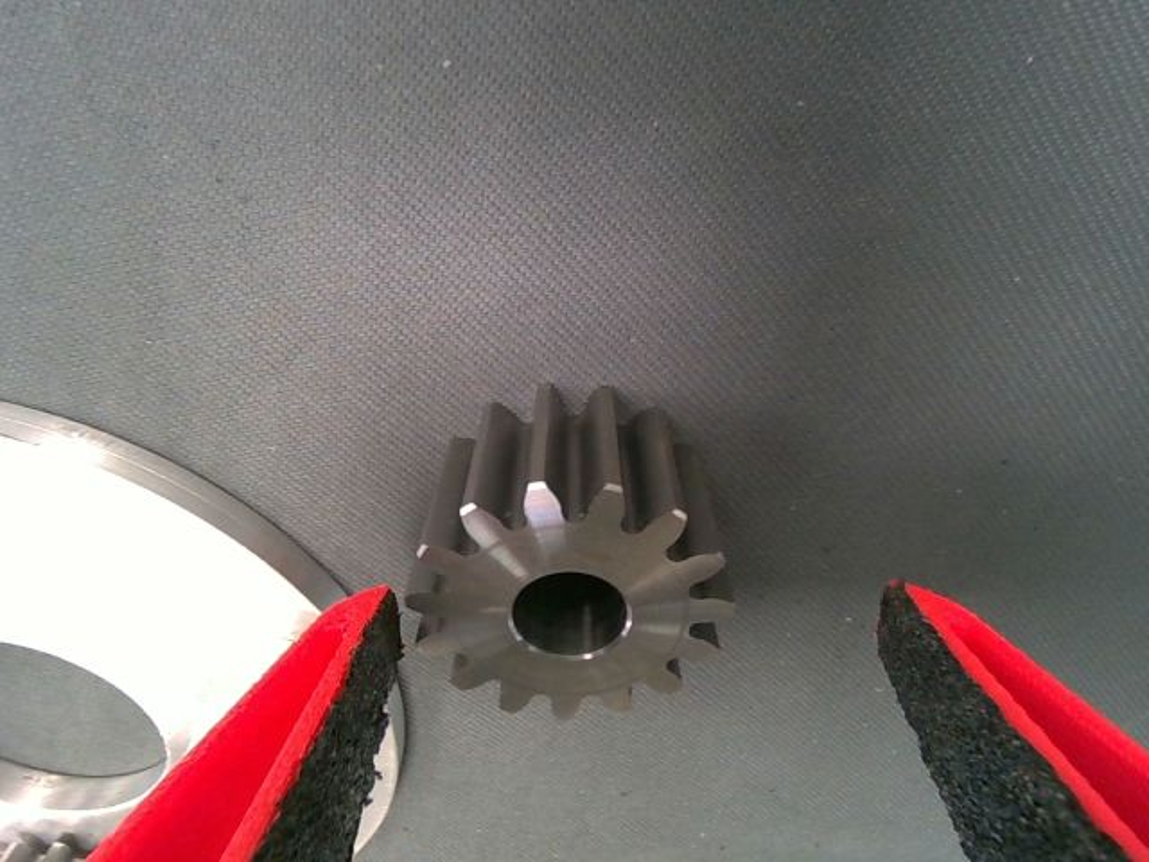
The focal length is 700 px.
how wide would u say the gear @ 535,615 is
Answer in meters. Round it. Answer in a sentence.
For the gear @ 535,615, the width is 0.04 m.
What's the range from the camera to the gear @ 535,615? Answer in meters. Round it. Answer in a sentence.
In this image, the depth of the gear @ 535,615 is roughly 0.09 m.
